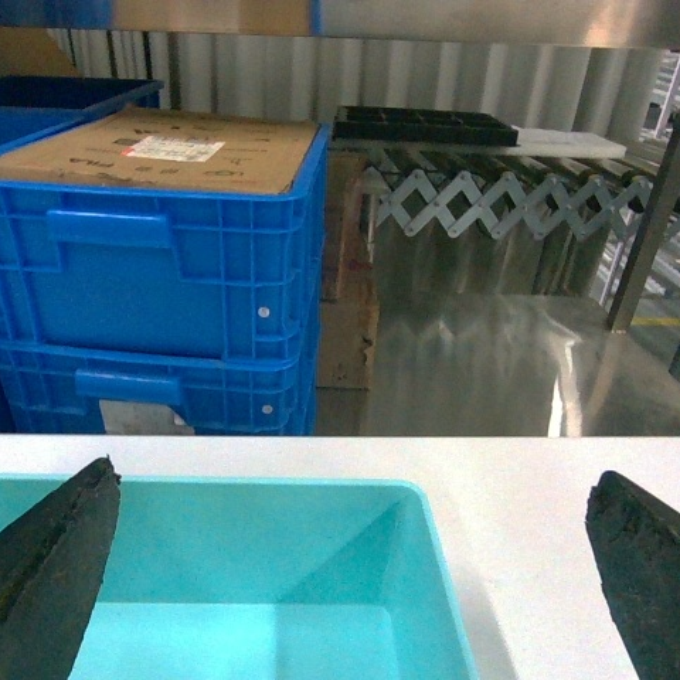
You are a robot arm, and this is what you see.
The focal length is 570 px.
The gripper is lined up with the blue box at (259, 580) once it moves 3.8 centimeters to the left and 23.0 centimeters down.
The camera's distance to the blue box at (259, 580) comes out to 35.5 centimeters.
